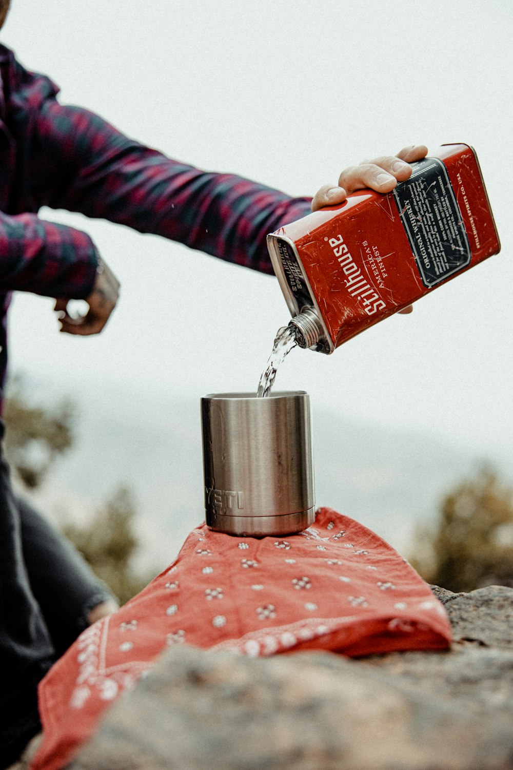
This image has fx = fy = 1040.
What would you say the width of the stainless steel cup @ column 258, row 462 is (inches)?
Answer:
3.3
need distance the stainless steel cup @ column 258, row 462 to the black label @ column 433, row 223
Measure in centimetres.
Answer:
23.6
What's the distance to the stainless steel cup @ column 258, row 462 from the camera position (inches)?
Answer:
31.4
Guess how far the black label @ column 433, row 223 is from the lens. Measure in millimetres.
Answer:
827
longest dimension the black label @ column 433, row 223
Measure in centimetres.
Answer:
9.7
